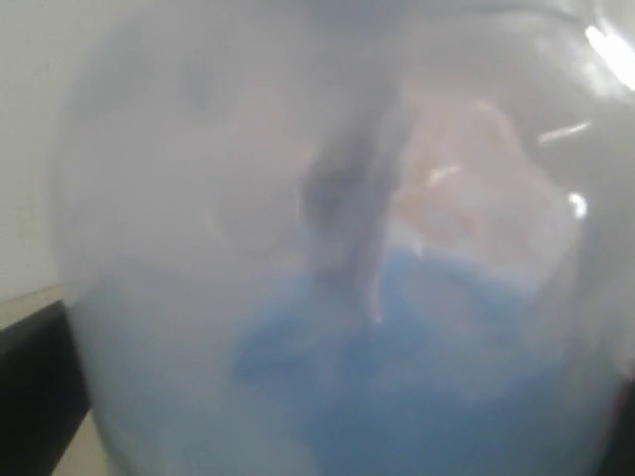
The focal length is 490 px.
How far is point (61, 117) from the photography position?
0.298 m

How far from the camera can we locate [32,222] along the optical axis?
1.016 ft

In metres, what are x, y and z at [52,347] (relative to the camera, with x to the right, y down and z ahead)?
(-0.046, 0.023, 0.086)

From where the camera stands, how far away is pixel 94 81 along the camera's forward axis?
29.9 cm

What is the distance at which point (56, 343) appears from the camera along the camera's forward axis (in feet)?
0.286

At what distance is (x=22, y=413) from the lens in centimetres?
7.4

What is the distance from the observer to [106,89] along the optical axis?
11.98 inches

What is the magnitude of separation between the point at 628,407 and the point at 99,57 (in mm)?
309

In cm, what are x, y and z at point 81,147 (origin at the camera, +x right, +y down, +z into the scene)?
(-14.5, -4.3, 30.6)

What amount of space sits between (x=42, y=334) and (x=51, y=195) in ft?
0.824

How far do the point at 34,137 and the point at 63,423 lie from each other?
0.835ft

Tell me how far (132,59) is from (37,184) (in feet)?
0.318

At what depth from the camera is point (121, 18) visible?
29.2 cm

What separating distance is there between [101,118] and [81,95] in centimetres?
1.7

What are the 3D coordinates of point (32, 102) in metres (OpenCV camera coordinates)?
(-0.164, -0.066, 0.286)

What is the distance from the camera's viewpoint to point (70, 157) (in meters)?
0.305

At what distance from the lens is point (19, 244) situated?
0.310 meters

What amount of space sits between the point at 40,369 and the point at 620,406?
0.298 feet
